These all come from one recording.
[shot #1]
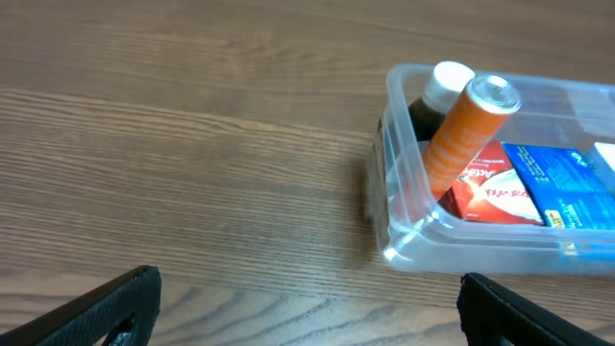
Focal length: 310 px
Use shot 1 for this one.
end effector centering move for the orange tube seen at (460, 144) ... Right 0.086 meters, then up 0.010 meters
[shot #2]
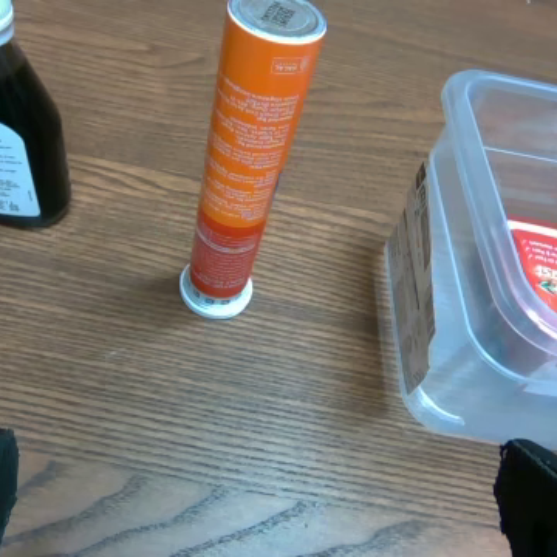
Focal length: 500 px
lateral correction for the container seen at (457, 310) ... Right 0.069 meters
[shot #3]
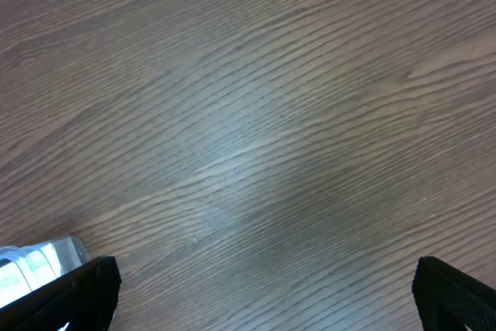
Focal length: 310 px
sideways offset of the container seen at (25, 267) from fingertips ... Left 0.241 meters
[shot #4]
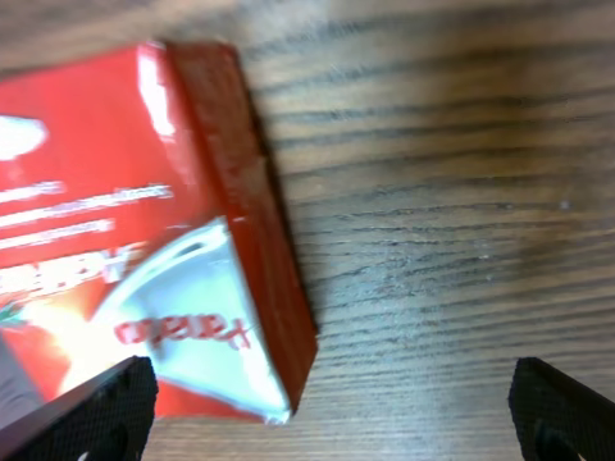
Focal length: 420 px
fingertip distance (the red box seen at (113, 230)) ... 0.057 meters
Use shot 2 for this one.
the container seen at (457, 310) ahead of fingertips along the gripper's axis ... 0.079 meters
